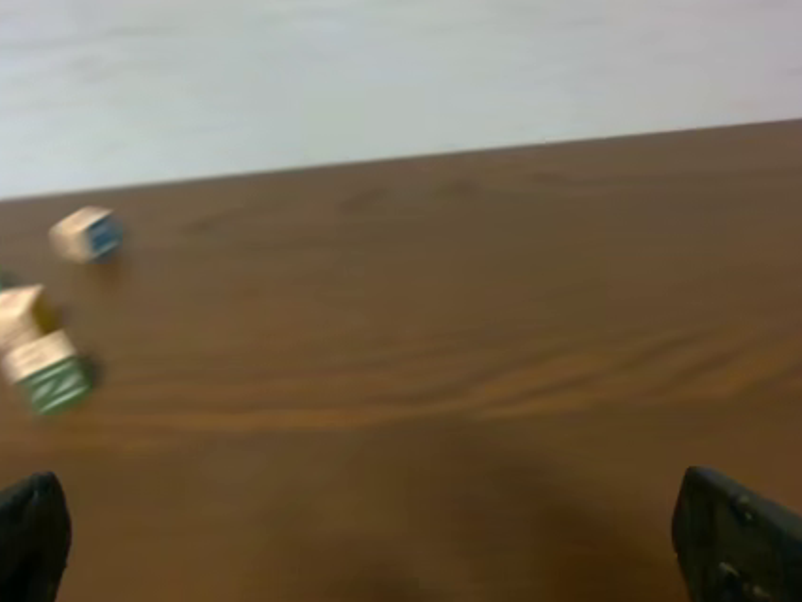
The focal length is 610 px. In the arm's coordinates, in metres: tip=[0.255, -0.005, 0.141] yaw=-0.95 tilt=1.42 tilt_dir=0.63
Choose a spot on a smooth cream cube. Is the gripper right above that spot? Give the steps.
Smooth cream cube: pixel (14, 319)
Going straight down, the gripper lands: below the picture
Gap right in the picture ~ -0.229 m
Gap up in the picture ~ 0.250 m
Picture right, in the arm's axes = (cos(yaw), sin(yaw)) = (cos(-0.95), sin(-0.95)) = (0.582, -0.813)
Picture up, in the arm's axes = (-sin(yaw), cos(yaw)) = (0.813, 0.582)
Move = gap right * picture right + gap up * picture up = -0.229 * (0.582, -0.813) + 0.250 * (0.813, 0.582) = (0.070, 0.332) m
Target = tip + move = (0.255, -0.005) + (0.070, 0.332) = (0.325, 0.327) m
Length of the move = sqrt(0.070**2 + 0.332**2) = 0.339 m
Lined up (within 0.02 m)? 0.339 >= 0.02, so no
